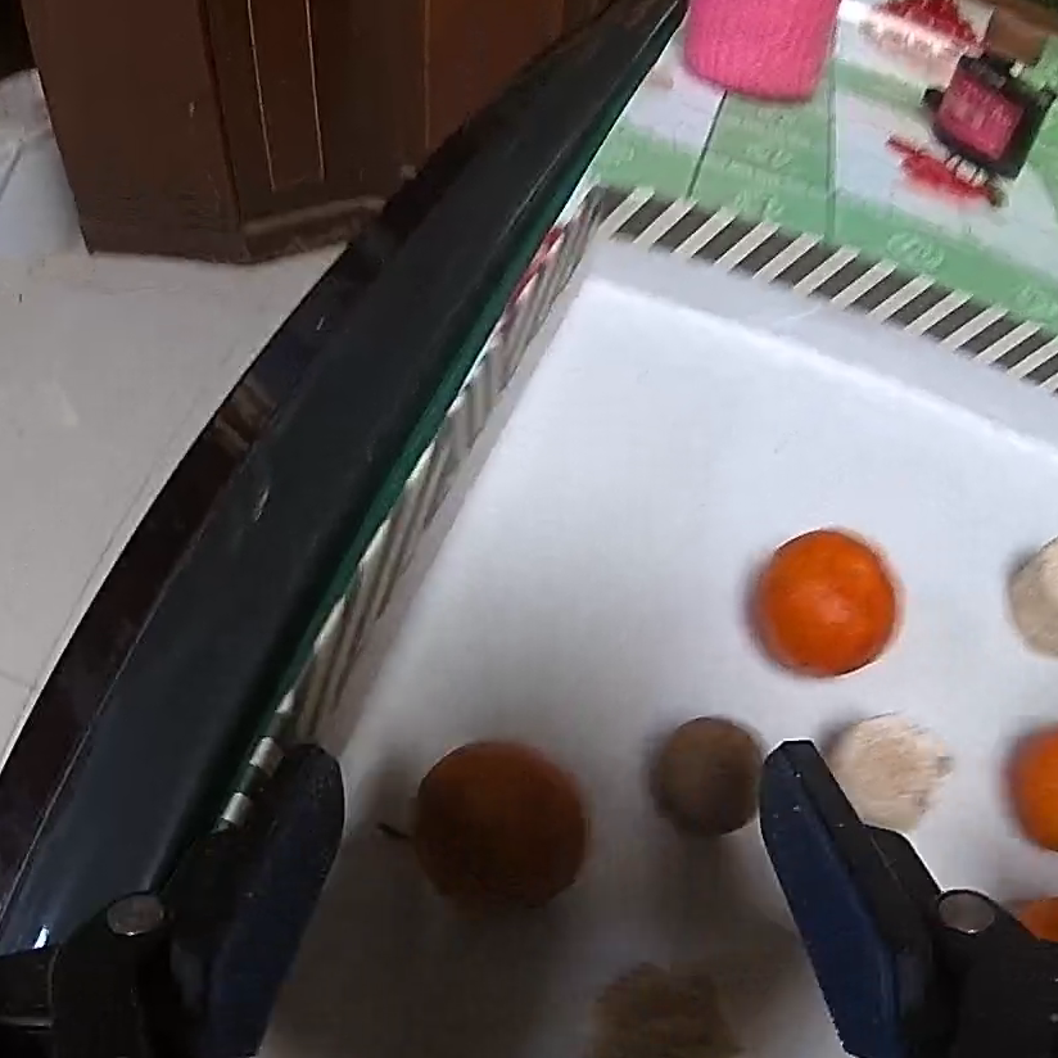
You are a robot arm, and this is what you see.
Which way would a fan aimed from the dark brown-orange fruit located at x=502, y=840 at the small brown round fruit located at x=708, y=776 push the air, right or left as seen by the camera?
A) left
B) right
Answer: B
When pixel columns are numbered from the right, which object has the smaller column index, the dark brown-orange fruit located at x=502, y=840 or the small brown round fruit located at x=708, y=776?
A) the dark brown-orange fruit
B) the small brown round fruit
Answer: B
